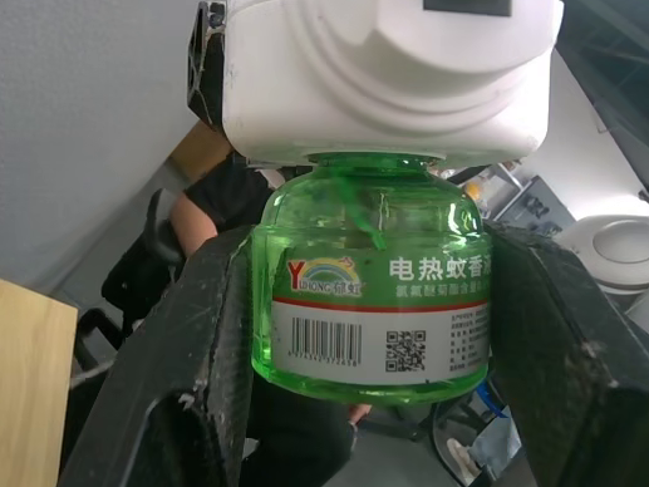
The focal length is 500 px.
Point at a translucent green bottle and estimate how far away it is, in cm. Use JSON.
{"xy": [372, 293], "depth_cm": 7.8}
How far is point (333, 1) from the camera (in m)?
0.068
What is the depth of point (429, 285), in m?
0.079
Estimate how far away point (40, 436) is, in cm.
37.2
